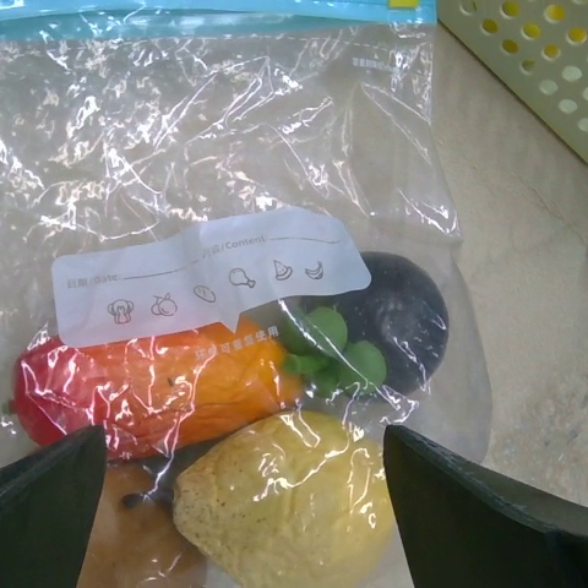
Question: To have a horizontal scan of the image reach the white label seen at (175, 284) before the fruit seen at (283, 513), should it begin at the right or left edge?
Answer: left

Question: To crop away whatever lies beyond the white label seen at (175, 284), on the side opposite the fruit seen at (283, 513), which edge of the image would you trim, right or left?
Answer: left

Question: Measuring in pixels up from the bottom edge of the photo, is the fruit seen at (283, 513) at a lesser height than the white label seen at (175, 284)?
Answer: yes

